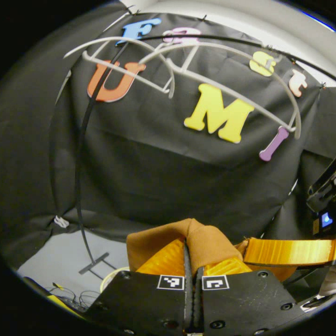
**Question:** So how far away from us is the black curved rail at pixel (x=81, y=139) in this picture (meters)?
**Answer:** About 0.387 m.

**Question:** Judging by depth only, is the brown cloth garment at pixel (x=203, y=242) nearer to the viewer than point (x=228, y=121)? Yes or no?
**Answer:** Yes.

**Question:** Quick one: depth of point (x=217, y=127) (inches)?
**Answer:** About 27.4 in.

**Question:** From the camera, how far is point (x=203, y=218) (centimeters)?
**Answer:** About 93.3 cm.

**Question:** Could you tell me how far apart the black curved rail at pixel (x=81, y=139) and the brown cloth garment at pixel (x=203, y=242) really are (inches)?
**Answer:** About 17.2 in.

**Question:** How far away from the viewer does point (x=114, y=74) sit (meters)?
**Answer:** About 0.602 m.

